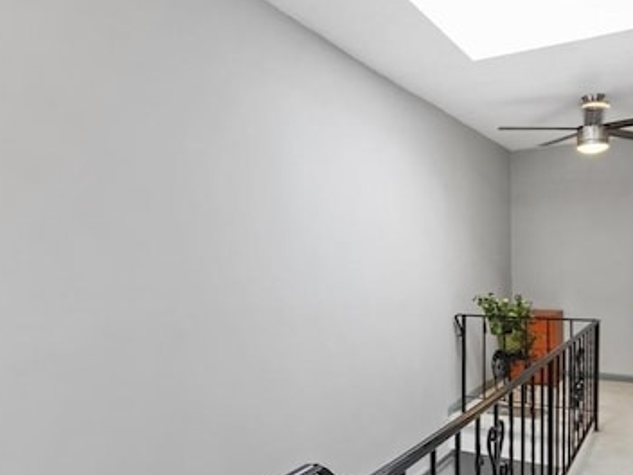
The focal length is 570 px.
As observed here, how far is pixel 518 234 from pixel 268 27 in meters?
4.43

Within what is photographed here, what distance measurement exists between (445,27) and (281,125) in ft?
3.72

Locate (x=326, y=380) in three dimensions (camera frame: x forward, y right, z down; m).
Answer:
(3.15, 0.06, 0.81)

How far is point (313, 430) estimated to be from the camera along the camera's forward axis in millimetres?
3001

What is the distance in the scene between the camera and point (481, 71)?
380 centimetres

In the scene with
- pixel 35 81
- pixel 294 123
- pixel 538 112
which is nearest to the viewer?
pixel 35 81

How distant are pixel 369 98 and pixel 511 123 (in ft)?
6.69

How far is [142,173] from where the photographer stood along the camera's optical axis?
219 cm

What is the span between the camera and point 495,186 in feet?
19.6

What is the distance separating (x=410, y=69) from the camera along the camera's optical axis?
12.4ft

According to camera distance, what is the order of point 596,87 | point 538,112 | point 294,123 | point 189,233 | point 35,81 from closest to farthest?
point 35,81
point 189,233
point 294,123
point 596,87
point 538,112

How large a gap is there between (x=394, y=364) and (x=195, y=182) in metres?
2.11

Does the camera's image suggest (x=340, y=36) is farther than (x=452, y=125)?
No

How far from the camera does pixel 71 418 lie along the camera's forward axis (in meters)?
1.88

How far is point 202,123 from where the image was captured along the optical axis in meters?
2.47

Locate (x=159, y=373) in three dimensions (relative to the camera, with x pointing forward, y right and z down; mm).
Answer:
(2188, -594, 523)

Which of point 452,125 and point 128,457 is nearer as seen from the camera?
point 128,457

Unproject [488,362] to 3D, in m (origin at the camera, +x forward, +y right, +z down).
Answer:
(5.51, 1.74, 1.26)

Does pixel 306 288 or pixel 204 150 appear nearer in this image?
pixel 204 150

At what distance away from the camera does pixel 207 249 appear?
96.2 inches

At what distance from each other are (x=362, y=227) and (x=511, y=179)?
140 inches

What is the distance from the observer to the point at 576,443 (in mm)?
3433

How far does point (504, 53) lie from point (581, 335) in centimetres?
180
